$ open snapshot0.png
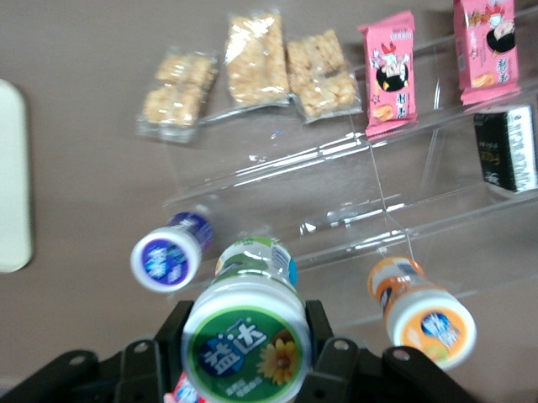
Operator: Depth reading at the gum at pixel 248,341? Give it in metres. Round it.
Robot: 0.13
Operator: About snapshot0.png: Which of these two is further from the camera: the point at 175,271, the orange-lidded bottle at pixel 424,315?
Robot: point at 175,271
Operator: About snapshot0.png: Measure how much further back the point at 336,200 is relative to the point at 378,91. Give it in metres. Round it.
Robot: 0.09
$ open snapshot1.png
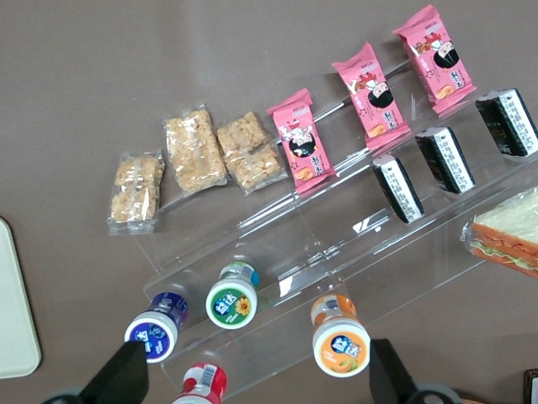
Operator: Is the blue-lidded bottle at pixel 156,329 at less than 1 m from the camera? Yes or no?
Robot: Yes.
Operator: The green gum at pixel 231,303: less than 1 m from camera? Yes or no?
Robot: Yes.
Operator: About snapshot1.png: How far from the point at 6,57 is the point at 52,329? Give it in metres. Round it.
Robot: 0.41
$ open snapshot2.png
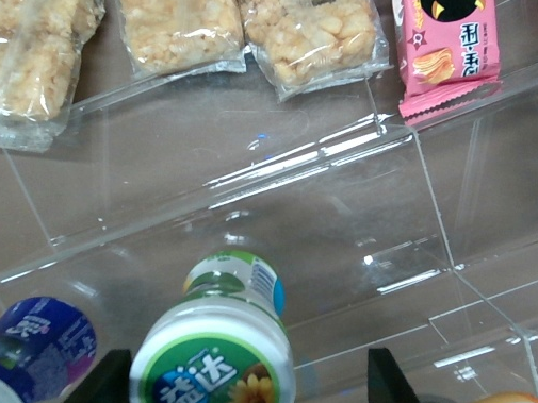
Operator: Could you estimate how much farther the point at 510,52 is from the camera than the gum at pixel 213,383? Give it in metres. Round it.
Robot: 0.14
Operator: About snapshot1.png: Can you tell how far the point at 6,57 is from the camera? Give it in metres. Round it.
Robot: 0.56
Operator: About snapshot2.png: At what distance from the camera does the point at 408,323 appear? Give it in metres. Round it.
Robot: 0.30
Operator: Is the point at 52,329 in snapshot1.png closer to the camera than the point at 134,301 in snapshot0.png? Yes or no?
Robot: No.
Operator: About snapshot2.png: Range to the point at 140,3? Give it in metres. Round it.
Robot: 0.25
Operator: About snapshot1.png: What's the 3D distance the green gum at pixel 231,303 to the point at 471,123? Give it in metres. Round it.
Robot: 0.41
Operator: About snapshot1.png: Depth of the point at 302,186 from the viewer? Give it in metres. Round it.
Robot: 0.51
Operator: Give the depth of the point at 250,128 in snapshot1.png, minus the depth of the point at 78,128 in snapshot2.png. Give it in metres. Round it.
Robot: 0.24
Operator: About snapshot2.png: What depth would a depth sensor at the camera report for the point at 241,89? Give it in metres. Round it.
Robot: 0.28
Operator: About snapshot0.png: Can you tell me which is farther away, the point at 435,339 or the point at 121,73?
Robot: point at 121,73
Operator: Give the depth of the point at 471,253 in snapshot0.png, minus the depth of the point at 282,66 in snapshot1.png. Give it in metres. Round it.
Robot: -0.10
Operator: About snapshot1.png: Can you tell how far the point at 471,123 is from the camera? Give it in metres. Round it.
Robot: 0.53
